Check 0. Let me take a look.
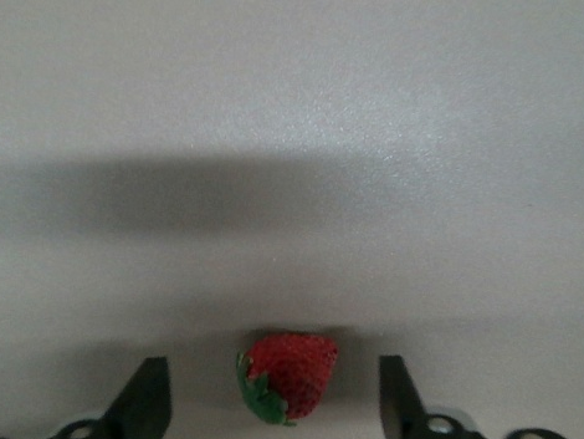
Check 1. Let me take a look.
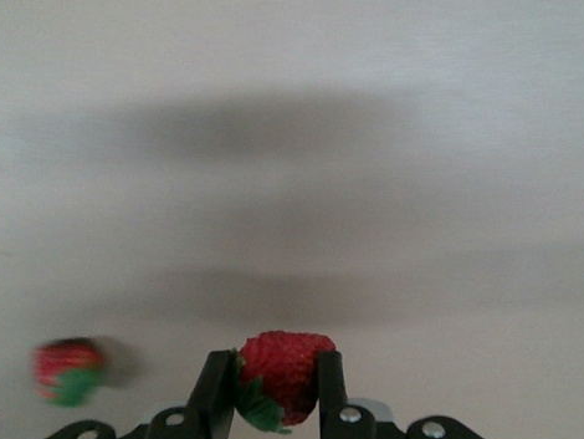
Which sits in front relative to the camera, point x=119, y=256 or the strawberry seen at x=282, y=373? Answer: the strawberry seen at x=282, y=373
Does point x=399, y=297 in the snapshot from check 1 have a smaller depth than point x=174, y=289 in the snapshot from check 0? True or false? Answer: false
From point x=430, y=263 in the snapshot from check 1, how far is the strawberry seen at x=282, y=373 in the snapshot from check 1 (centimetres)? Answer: approx. 12.1 cm
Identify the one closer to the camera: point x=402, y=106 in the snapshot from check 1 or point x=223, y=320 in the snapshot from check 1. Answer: point x=402, y=106 in the snapshot from check 1
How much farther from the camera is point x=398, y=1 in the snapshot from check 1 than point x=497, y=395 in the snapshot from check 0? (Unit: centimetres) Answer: 2.9 cm
